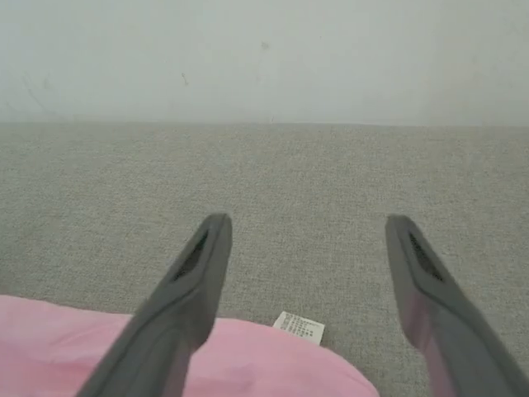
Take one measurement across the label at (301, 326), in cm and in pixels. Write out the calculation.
Real size: about 2.8 cm
Edge pixels: (278, 317), (323, 335)
Size in pixels = sqrt((323 - 278)^2 + (335 - 317)^2) = 48 px
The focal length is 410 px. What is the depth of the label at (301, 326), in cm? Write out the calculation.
Depth = focal length * real size / size in pixels = 410 * 2.8 / 48 = 23.9 cm
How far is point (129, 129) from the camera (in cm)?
46.2
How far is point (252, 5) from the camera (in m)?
0.504
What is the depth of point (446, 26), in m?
0.489
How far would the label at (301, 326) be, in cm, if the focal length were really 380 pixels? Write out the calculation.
Depth = focal length * real size / size in pixels = 380 * 2.8 / 48 = 22.2 cm
